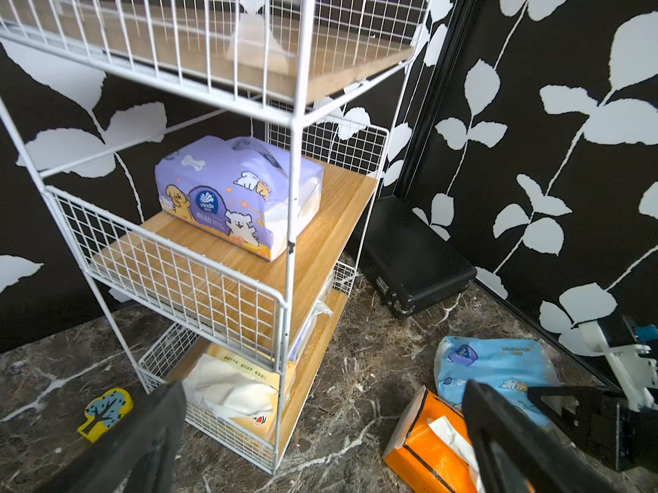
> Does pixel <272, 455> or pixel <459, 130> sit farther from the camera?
Pixel <459, 130> is the farther one.
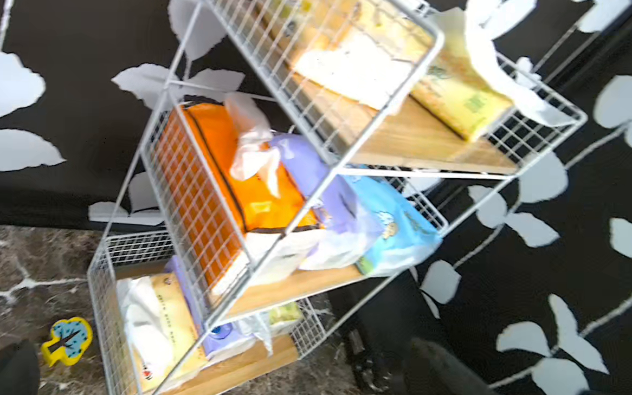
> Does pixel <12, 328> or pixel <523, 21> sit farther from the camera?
Pixel <523, 21> is the farther one.
